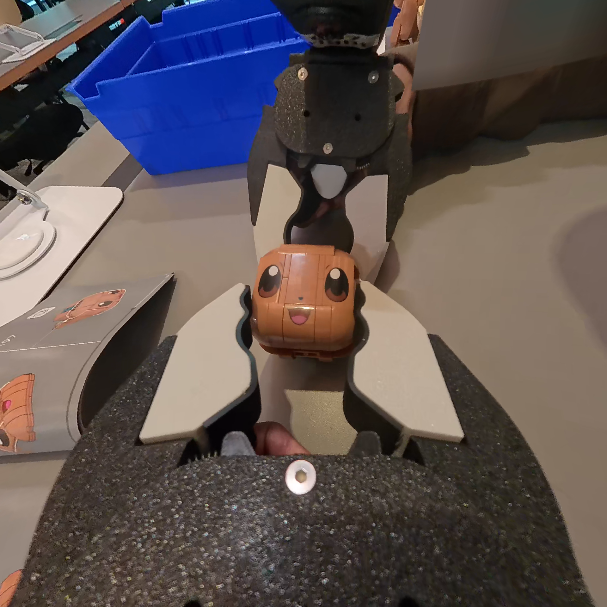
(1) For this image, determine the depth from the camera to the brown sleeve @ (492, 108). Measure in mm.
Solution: 229 millimetres.
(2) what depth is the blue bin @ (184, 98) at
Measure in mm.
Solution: 249 millimetres.
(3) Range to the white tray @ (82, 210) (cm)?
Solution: 32.0 centimetres.
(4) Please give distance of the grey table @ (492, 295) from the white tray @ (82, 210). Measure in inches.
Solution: 17.8 inches.
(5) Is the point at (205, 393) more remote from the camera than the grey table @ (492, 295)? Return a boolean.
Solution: False
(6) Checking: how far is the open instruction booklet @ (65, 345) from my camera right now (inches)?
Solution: 6.7 inches.
